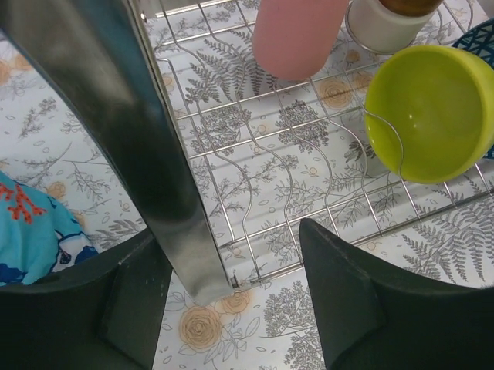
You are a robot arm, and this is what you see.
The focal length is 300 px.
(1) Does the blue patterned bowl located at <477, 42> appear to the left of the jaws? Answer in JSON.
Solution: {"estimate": false}
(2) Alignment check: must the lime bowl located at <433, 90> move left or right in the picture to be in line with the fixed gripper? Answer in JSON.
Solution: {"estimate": "left"}
